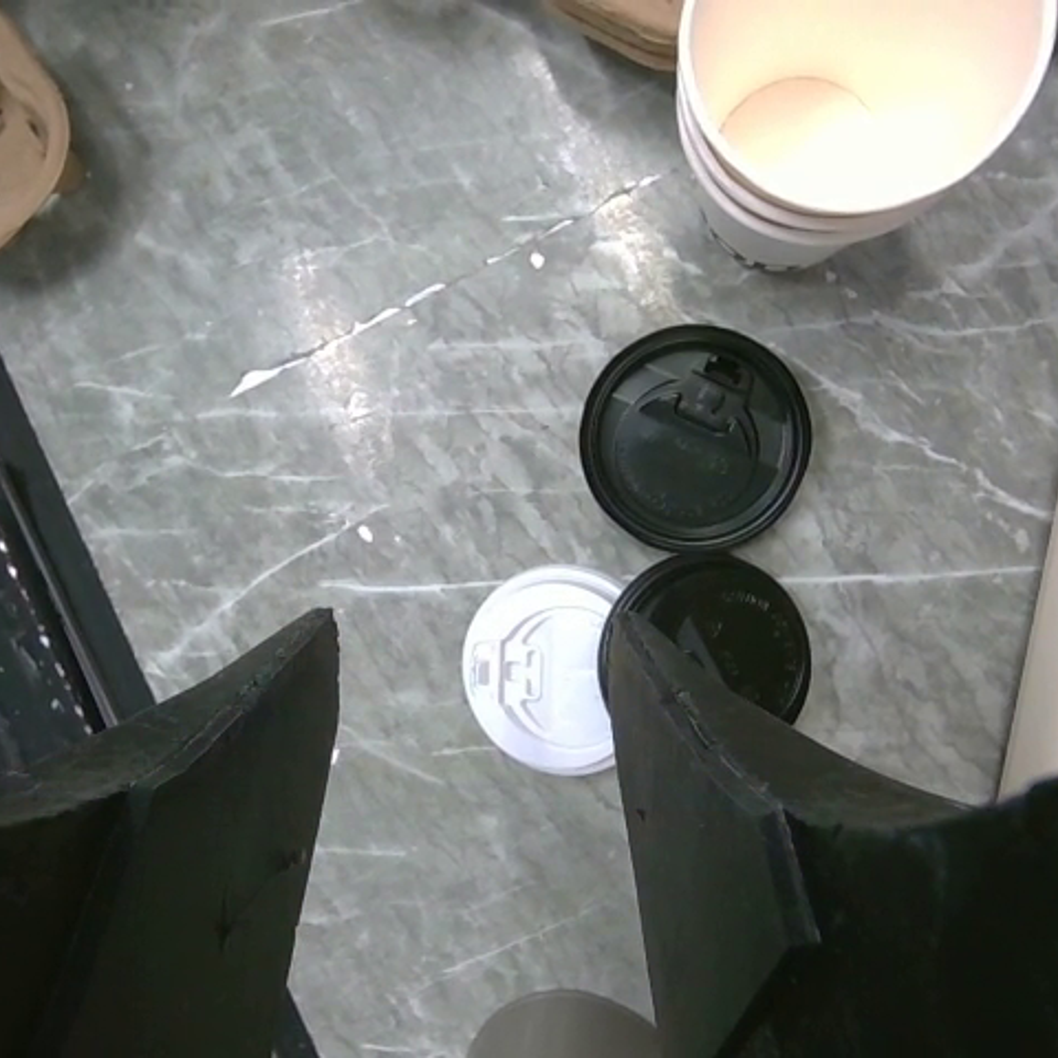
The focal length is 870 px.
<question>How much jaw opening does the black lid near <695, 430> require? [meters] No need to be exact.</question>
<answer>Somewhere near 0.09 meters.</answer>
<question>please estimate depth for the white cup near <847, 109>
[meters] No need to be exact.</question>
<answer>Maybe 0.29 meters.</answer>
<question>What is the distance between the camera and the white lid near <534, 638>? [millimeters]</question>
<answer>Roughly 364 millimeters.</answer>
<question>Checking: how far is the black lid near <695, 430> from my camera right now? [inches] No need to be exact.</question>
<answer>The depth is 14 inches.</answer>
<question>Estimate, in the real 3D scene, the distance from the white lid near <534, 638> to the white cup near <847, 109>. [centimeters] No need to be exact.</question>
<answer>Around 23 centimeters.</answer>
